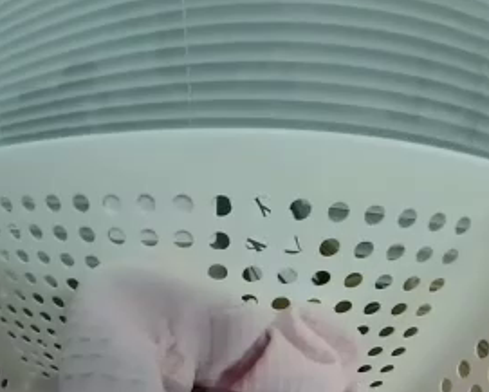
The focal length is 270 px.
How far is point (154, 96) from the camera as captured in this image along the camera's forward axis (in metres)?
0.36

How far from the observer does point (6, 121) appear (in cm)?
37.3

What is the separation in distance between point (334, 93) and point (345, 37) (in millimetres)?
66

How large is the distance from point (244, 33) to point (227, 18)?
0.084 feet

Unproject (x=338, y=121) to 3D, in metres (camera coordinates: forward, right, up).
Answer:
(0.354, 0.118, 0.092)

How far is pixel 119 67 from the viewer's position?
0.34 meters

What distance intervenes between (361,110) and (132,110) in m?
0.30

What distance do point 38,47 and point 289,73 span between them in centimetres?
36.5

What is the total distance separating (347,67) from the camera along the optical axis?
1.077 feet

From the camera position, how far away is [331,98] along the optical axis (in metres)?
0.34

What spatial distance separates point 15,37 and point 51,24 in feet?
0.26

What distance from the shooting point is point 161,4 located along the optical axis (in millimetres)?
309

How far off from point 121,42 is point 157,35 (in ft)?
0.17

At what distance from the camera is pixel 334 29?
1.022ft

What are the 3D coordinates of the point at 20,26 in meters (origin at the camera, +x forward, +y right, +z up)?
(0.310, -0.320, 0.291)

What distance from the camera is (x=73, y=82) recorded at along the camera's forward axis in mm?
349

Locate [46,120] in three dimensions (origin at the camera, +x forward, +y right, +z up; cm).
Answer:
(37.2, -31.5, 14.2)

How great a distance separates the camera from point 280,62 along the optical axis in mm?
332
